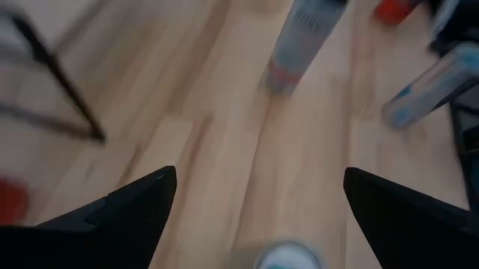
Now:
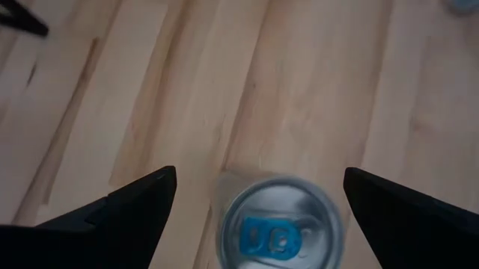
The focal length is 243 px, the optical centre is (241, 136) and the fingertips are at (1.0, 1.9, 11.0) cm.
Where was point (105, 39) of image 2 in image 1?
[146, 147]
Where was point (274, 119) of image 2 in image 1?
[273, 205]
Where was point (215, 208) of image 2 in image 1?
out of view
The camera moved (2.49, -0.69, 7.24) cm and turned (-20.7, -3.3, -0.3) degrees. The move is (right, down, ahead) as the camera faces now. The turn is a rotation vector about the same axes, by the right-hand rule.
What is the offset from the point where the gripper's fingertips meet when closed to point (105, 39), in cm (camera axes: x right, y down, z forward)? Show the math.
In image 1: (146, 147)
Lens distortion: small
Corrected for the turn = (146, 147) rotated by (20.7, 3.3, 0.3) degrees = (158, 57)
Parallax in x = 158 − 105 = 53 px
Pixels from centre = 158 − 241 = -83 px
Depth = (focal length × move right − pixels from centre × move ahead) ÷ parallax = (243 × 2.49 − (-83) × 7.24) ÷ 53 = (605.07 − (-600.92)) ÷ 53 = 1205.99 ÷ 53 = 22.8 cm
Right of the camera ≈ -12.8 cm
Down from the camera ≈ -9.3 cm
Offset = (right, down, depth) − fingertips = (-12.8, -9.3, 22.8) − (1.0, 1.9, 11.0) = (-13.8, -11.2, 11.8) cm
If I closed now, would that point be between the fingertips? no
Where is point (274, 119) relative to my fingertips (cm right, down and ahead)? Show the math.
In image 1: (273, 205)
Lens distortion: small
Corrected for the turn = (273, 205) rotated by (20.7, 3.3, 0.3) degrees = (286, 116)
Parallax in x = 286 − 274 = 12 px
Pixels from centre = 286 − 241 = 45 px
Depth = (focal length × move right − pixels from centre × move ahead) ÷ parallax = (243 × 2.49 − 45 × 7.24) ÷ 12 = (605.07 − 325.8) ÷ 12 = 279.27 ÷ 12 = 23.3 cm
Right of the camera = (x − centre x) × depth ÷ focal length = (274 − 241) × 23.3 ÷ 243 = 3.2 cm
Down from the camera = (y − centre y) × depth ÷ focal length = (119 − 136) × 23.3 ÷ 243 = -1.6 cm
Offset = (right, down, depth) − fingertips = (3.2, -1.6, 23.3) − (1.0, 1.9, 11.0) = (2.2, -3.5, 12.3) cm
If I closed now, would that point be between the fingertips? no
